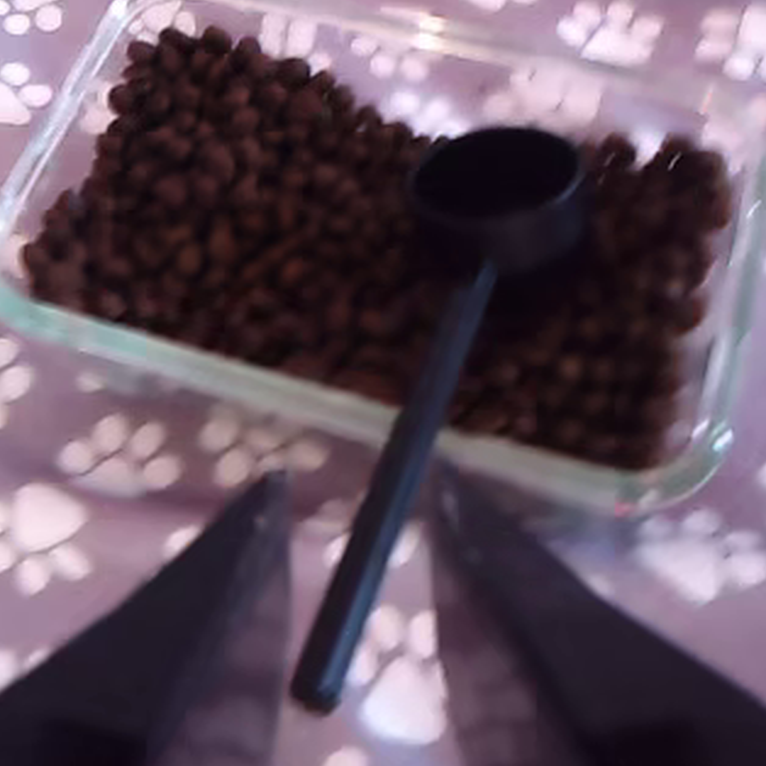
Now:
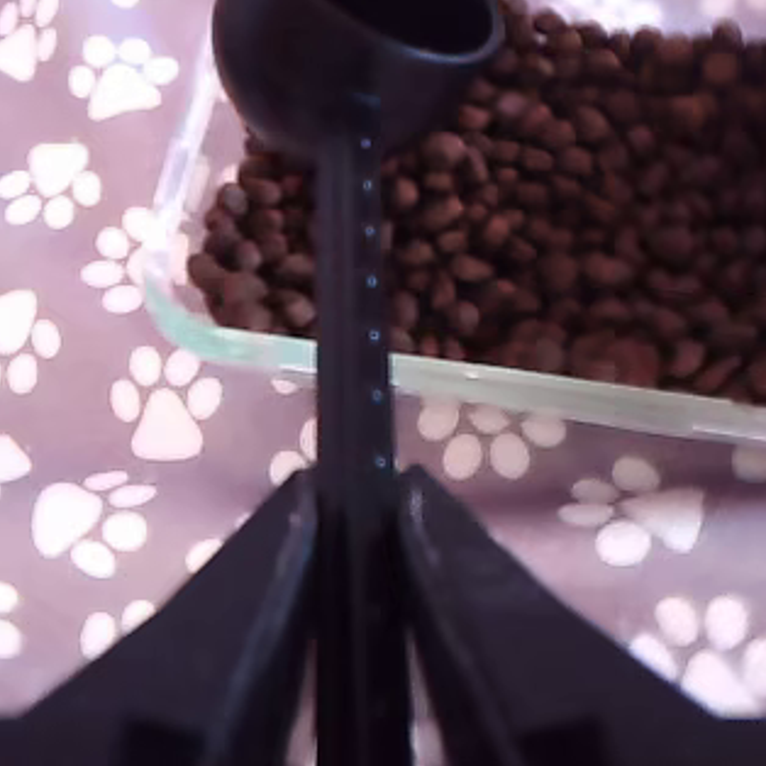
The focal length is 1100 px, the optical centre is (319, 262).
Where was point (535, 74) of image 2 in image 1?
[350, 154]
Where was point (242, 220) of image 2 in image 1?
[77, 223]
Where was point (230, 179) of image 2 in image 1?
[74, 189]
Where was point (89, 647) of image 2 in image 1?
out of view
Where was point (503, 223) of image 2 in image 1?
[299, 267]
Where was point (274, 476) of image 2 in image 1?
[63, 461]
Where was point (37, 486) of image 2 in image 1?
out of view
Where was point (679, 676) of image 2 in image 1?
[375, 675]
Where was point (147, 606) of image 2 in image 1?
out of view
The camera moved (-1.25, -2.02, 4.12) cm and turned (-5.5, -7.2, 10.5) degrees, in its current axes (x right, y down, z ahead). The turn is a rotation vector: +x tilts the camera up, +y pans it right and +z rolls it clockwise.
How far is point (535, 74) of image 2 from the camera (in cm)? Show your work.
Same point in image 1: (350, 154)
Lens distortion: small
Without the rotation = (350, 154) rotated by (5.5, 7.2, -10.5) degrees = (460, 28)
Disparity in x = 460 - 535 = -75 px
Pixels from centre = 460 - 319 = 141 px
Depth = (focal length · move right - pixels from centre · move ahead) / disparity = (1100 · (-1.25) - 141 · 4.12) / (-75) = (-1375 - 580.92) / (-75) = -1955.92 / (-75) = 26.1 cm
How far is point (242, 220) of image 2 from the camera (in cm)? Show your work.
Same point in image 1: (77, 223)
Lens distortion: small
Without the rotation = (77, 223) rotated by (5.5, 7.2, -10.5) degrees = (204, 151)
Disparity in y = 151 - 220 = -69 px
Pixels from centre = 151 - 262 = -111 px
Depth = (focal length · move down - pixels from centre · move ahead) / disparity = (1100 · (-2.02) - (-111) · 4.12) / (-69) = (-2222 - (-457.32)) / (-69) = -1764.68 / (-69) = 25.6 cm
